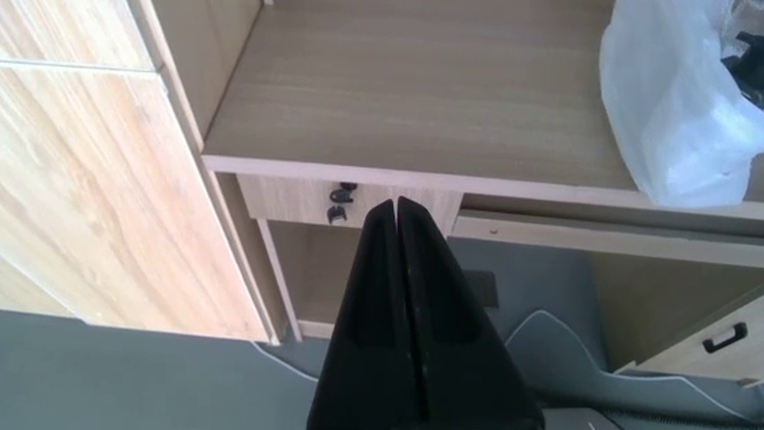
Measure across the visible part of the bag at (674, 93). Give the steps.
Actual size ≈ 12.9 cm
Opposite edges: (607, 114), (731, 77)
Size in the image = sqrt((731 - 607)^2 + (114 - 77)^2) = 129 px
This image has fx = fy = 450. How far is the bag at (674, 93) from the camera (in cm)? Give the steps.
Depth = focal length * actual size / size in the image = 450 * 12.9 / 129 = 45.0 cm
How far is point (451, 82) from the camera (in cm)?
59.1
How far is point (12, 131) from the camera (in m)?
0.514
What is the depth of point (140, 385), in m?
1.081
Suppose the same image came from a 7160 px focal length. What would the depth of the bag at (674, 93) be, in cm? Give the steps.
Depth = focal length * actual size / size in the image = 7160 * 12.9 / 129 = 716.0 cm
